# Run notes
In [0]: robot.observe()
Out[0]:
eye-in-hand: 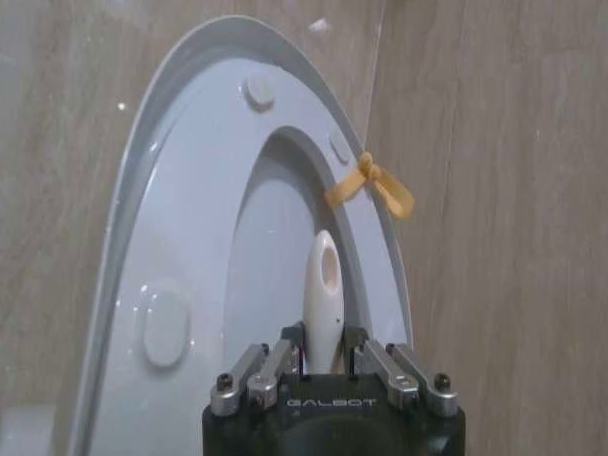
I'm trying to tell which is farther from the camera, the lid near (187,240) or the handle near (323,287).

the lid

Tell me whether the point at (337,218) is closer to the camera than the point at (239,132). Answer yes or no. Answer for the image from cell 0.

no

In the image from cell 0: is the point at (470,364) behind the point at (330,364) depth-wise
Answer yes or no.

yes

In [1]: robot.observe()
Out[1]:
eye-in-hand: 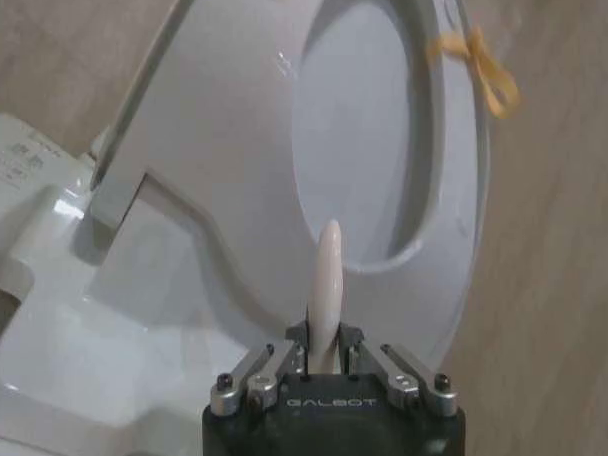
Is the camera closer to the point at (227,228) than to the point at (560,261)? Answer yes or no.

yes

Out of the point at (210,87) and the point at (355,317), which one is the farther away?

the point at (355,317)

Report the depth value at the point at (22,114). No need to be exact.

19 in

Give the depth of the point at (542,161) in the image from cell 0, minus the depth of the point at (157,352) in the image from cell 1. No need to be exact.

14 in

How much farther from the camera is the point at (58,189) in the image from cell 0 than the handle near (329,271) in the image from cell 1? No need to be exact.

11 in

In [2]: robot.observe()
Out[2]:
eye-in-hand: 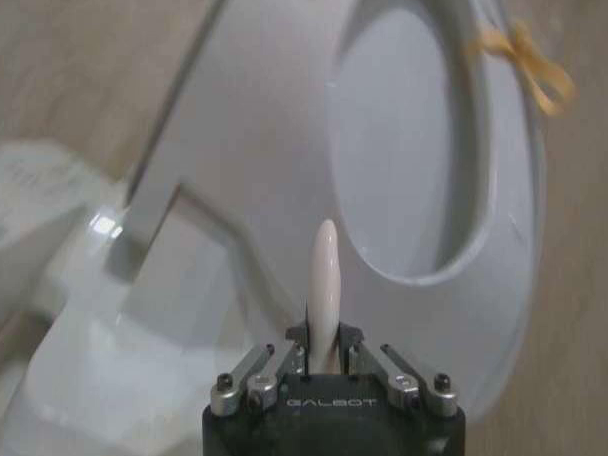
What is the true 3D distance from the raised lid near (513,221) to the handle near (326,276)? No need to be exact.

11 in

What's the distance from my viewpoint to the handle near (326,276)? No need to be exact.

8 in

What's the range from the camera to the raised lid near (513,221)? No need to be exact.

14 in

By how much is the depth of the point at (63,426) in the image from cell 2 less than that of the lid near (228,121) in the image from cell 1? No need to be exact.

3 in

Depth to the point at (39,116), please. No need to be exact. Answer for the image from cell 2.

19 in

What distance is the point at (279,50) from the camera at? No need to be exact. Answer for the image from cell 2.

10 in

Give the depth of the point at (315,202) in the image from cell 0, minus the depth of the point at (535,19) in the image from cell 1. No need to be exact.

-18 in

